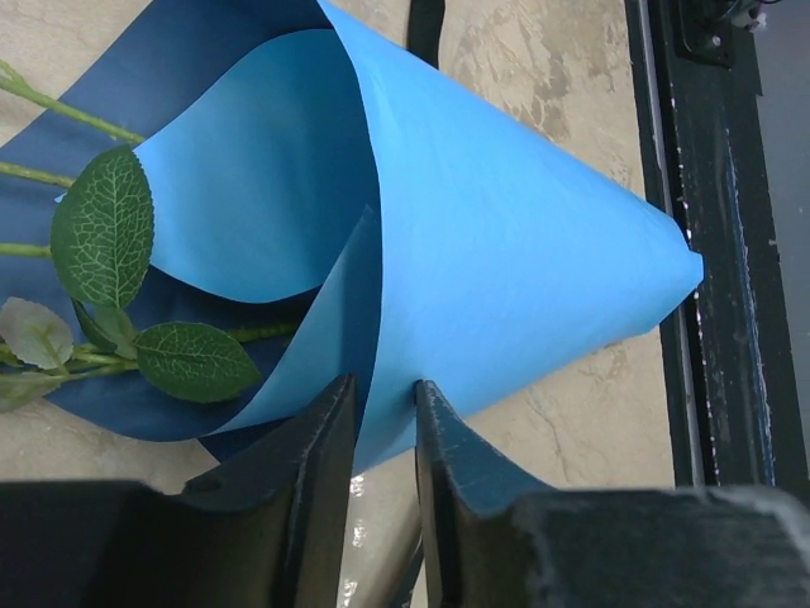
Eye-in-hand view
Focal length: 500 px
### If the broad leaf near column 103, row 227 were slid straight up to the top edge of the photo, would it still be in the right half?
no

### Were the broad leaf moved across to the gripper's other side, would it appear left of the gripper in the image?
no

